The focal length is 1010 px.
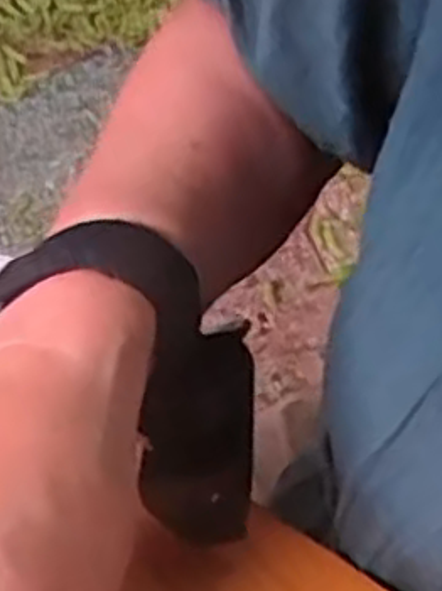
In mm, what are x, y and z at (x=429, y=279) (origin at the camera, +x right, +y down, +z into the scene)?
(54, -4, 267)

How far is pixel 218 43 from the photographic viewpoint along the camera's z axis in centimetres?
35.5

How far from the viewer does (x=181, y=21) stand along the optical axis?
373 millimetres

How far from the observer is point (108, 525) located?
0.775 ft

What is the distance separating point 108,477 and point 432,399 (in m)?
0.088

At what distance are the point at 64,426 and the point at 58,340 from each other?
3.0 cm

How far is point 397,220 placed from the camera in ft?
0.990

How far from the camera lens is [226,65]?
0.348m

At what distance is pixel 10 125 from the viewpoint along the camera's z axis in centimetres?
147.5

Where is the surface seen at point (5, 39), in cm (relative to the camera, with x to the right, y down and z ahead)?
(-33.5, -39.6, 158.0)

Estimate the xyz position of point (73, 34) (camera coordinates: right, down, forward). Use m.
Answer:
(-0.232, -0.407, 1.595)

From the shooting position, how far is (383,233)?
0.308 meters

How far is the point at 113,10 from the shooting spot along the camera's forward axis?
1627 mm

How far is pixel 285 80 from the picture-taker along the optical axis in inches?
13.36

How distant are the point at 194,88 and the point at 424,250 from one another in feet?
0.368
